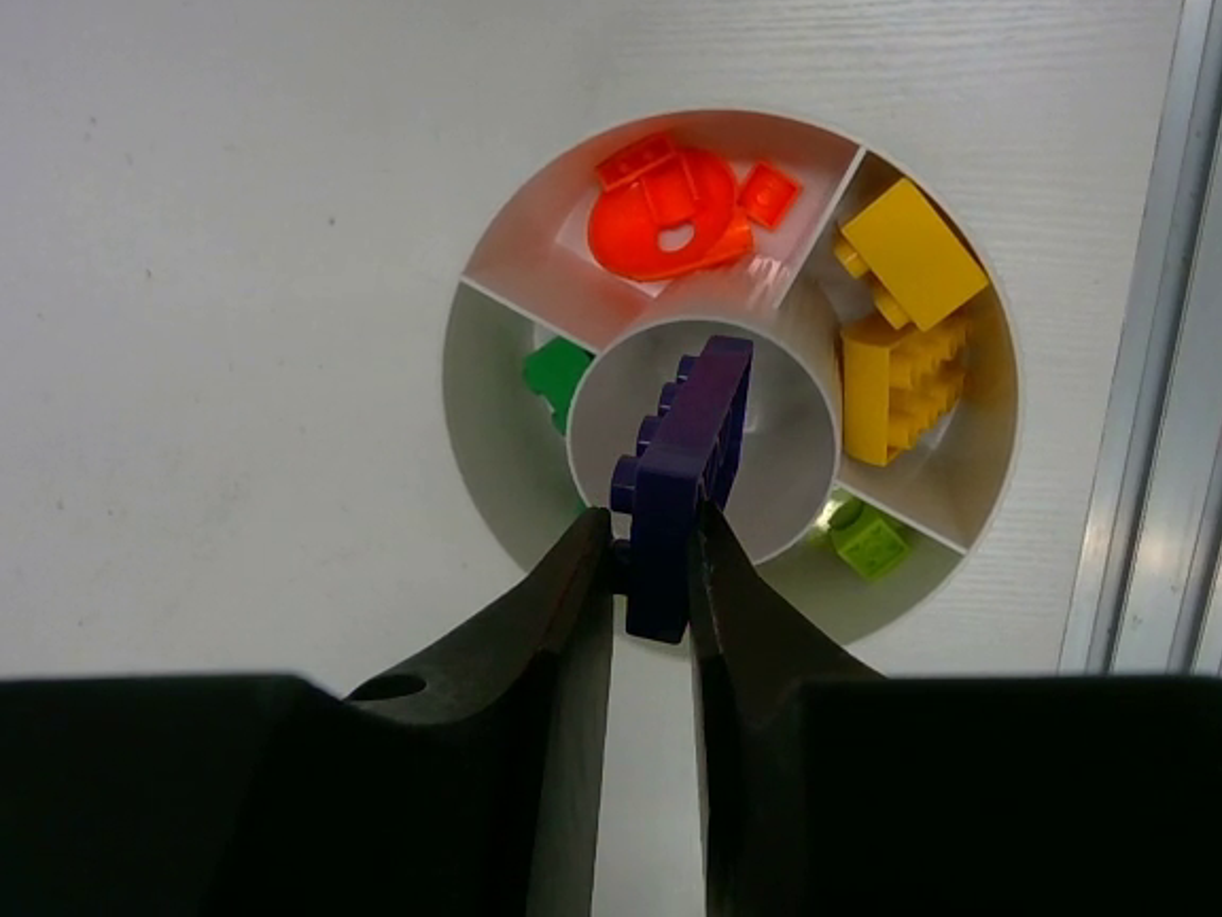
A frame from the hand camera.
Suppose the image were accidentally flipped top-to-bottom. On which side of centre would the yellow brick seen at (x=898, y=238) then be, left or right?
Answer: right
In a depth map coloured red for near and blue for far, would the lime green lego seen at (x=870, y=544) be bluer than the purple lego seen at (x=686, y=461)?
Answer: yes
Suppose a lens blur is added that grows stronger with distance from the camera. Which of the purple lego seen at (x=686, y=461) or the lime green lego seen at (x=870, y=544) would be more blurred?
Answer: the lime green lego
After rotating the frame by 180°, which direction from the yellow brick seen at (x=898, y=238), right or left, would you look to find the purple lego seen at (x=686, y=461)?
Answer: right
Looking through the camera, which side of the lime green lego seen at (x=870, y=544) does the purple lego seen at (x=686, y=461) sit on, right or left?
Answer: left
